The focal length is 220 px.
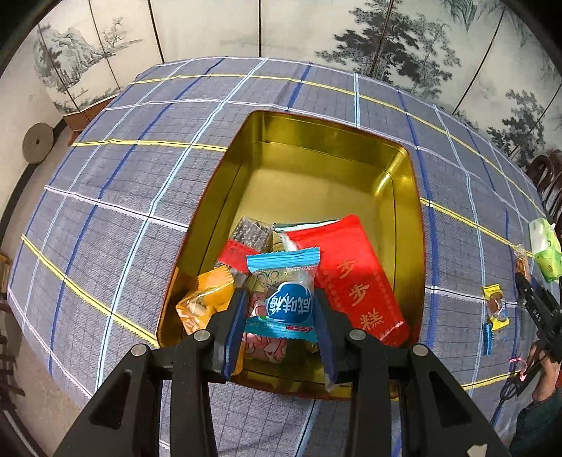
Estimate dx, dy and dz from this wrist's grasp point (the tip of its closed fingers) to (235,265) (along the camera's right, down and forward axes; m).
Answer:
(-0.031, -0.017, 0.014)

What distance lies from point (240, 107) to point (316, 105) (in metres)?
0.115

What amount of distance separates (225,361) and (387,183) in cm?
24.1

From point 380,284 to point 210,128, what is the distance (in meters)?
0.269

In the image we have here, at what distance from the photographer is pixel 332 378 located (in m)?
0.062

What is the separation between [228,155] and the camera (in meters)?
0.174

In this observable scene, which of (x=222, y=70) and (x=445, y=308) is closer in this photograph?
(x=445, y=308)

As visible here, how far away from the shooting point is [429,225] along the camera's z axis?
207 mm

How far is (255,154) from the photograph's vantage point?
23.1cm

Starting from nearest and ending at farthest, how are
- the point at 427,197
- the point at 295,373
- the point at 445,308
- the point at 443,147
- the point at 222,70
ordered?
the point at 295,373 → the point at 445,308 → the point at 427,197 → the point at 443,147 → the point at 222,70

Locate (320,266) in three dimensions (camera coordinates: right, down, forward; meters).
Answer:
(0.026, 0.017, 0.137)

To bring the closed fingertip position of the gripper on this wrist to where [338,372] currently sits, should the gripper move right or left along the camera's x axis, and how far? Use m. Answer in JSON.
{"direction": "right", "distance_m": 0.020}

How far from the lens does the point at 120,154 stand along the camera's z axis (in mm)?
237

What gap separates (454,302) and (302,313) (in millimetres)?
193

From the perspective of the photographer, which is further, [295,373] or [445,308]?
[445,308]

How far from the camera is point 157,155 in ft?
0.764

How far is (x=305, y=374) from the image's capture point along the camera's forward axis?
0.487 ft

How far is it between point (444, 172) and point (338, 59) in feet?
2.429

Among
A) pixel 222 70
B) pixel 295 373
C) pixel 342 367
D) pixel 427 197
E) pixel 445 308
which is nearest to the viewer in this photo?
pixel 342 367

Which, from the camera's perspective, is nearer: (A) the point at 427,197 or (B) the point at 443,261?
(B) the point at 443,261

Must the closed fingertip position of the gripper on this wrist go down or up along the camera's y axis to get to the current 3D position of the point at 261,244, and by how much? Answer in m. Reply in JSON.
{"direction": "up", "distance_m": 0.031}

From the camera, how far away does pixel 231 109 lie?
10.67 inches

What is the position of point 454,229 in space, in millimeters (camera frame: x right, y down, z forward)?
(219, -12, 208)

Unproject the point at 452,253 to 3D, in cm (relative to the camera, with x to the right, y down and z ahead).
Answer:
(20.2, 1.7, 19.5)

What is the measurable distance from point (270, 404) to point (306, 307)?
4.14 inches

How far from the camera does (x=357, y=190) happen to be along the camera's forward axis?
0.220 m

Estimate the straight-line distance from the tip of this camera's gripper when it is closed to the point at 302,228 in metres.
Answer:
0.048
